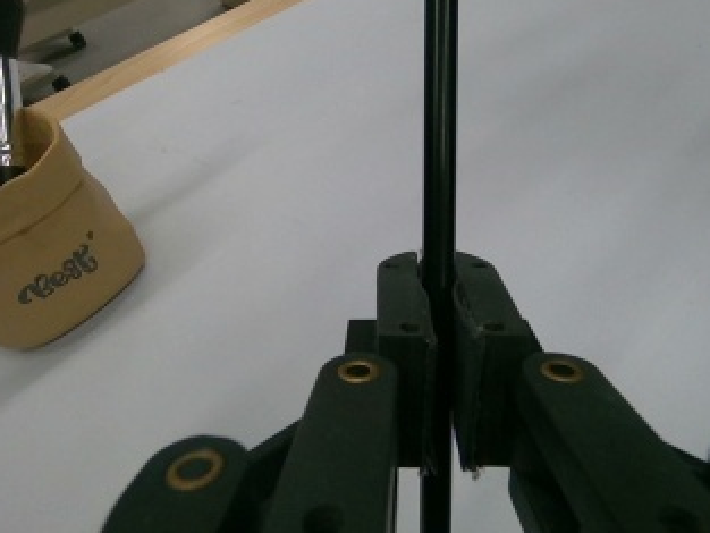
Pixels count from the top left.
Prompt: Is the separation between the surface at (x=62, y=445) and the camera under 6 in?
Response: No.

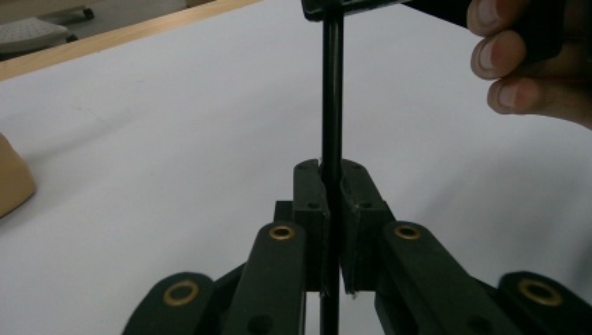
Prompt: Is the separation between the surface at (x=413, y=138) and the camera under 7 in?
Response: No.

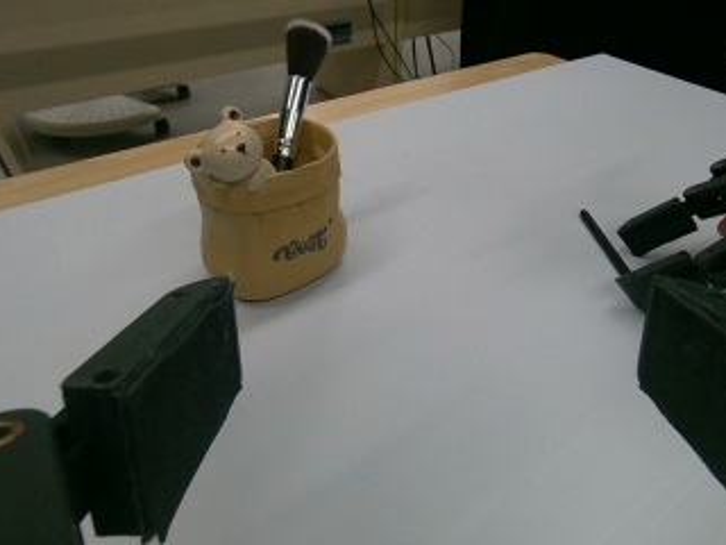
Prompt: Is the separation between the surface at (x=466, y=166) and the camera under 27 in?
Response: Yes.

